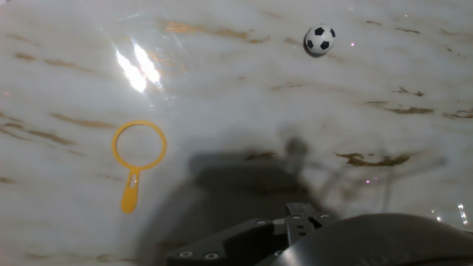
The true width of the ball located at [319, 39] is three centimetres.
